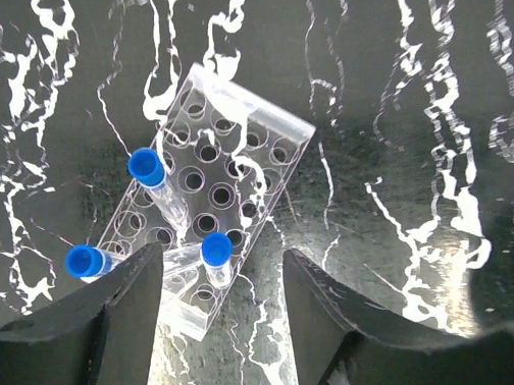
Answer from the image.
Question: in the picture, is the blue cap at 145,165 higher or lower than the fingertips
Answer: higher

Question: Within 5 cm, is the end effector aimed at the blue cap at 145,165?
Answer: yes

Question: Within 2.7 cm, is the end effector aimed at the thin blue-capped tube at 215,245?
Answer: yes

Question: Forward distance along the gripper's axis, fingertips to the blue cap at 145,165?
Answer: about 3.6 cm

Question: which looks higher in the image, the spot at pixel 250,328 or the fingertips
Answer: the fingertips

